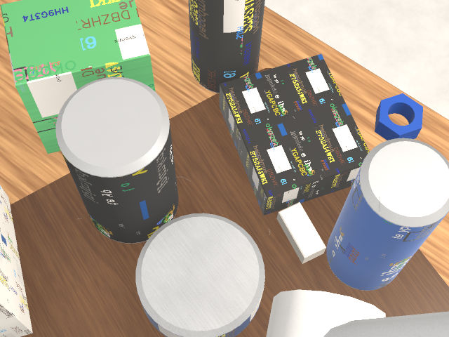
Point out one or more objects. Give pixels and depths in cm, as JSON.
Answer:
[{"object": "can", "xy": [200, 277], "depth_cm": 45.9}, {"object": "box", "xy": [292, 133], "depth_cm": 50.5}]

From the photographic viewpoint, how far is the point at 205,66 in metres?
0.526

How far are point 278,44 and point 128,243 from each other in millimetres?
206

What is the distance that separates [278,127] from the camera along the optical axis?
506mm

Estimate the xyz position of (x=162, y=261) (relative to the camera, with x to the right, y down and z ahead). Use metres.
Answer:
(-0.041, 0.061, 0.463)

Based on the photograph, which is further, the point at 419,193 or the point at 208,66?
the point at 208,66

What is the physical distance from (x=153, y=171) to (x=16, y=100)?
193mm

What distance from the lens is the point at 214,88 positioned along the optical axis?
1.798 feet

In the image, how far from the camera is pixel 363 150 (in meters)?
0.499

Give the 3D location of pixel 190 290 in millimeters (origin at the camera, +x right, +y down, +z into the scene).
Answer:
(-22, 78, 455)

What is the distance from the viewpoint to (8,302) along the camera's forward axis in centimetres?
42.6

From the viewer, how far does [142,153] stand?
0.399m

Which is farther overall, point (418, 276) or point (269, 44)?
point (269, 44)

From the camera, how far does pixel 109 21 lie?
467 mm

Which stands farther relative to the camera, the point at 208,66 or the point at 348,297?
the point at 208,66

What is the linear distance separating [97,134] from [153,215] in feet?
0.280

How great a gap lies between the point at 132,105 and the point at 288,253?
166 mm

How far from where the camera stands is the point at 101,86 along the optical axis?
1.370 feet
